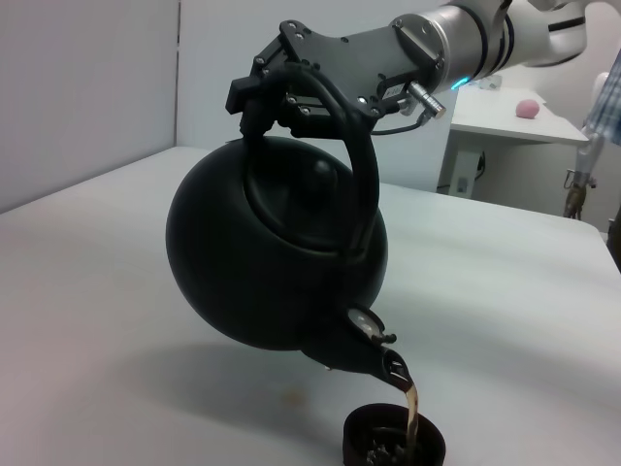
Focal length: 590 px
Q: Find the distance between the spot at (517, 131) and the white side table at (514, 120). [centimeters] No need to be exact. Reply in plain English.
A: In the real scene, the spot at (517, 131) and the white side table at (514, 120) are separated by 16 cm, point to point.
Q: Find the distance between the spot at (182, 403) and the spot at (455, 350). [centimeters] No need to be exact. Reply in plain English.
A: In the real scene, the spot at (182, 403) and the spot at (455, 350) are separated by 20 cm, point to point.
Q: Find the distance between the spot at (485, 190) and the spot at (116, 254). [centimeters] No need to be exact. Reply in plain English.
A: In the real scene, the spot at (485, 190) and the spot at (116, 254) are separated by 211 cm, point to point.
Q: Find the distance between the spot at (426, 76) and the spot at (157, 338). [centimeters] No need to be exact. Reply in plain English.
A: In the real scene, the spot at (426, 76) and the spot at (157, 338) are separated by 25 cm, point to point.
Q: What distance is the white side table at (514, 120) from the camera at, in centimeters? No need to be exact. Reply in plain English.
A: From the lens, the white side table at (514, 120) is about 181 cm away.
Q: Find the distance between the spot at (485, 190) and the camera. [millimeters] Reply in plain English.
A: The spot at (485, 190) has a depth from the camera of 2421 mm.
